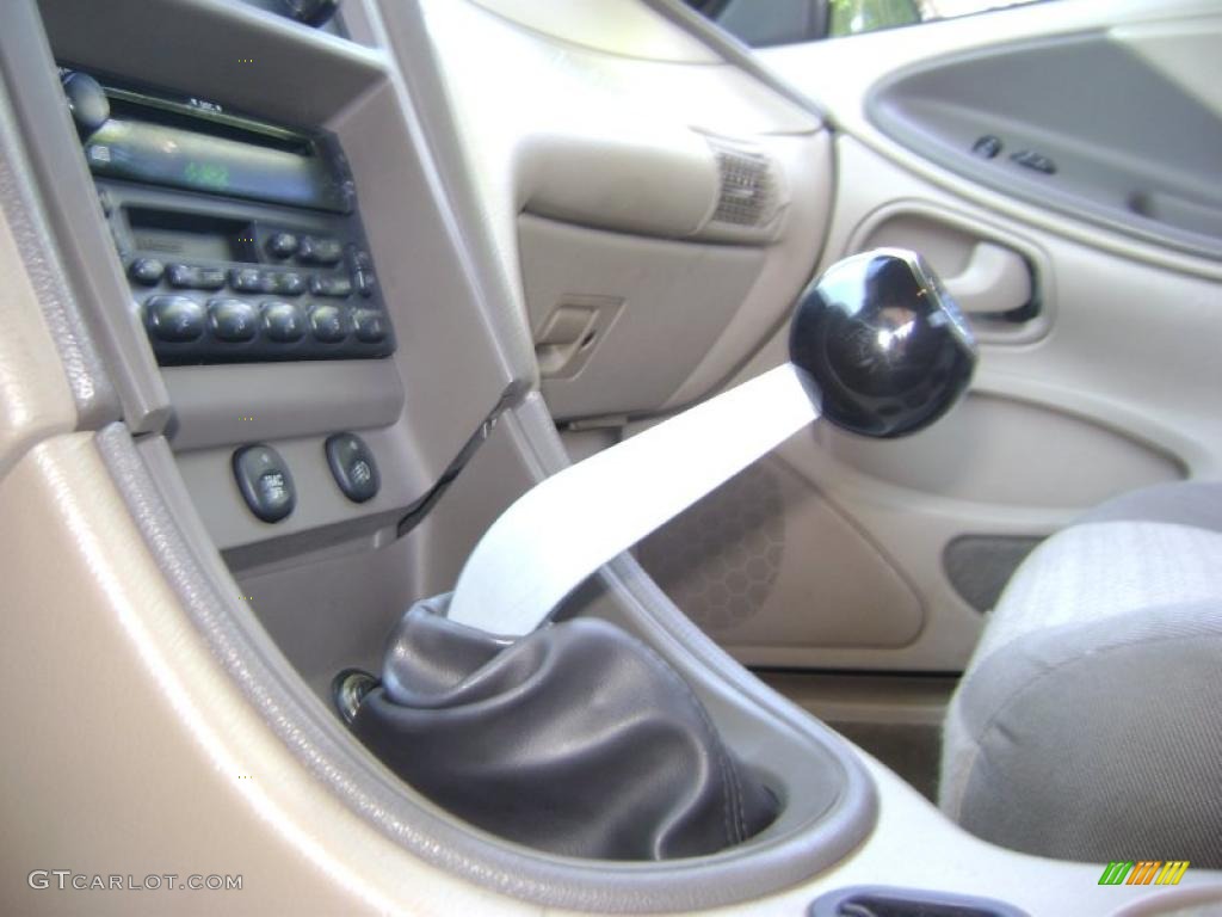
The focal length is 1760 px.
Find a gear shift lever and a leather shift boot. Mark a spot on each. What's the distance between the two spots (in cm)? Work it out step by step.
Gear shift lever: at (597, 681), depth ≈ 52.0 cm
Leather shift boot: at (557, 739), depth ≈ 51.3 cm
Difference in the image plane ≈ 2.0 cm
Depth difference = 52.0 − 51.3 = 0.7 cm
Straight-line distance = √(difference in the image plane² + depth difference²) = √(2.0² + 0.7²) = 2.1 cm
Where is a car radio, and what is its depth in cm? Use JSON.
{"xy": [230, 231], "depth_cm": 64.5}
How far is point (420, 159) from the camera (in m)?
0.69
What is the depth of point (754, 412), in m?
0.58
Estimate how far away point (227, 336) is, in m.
0.60
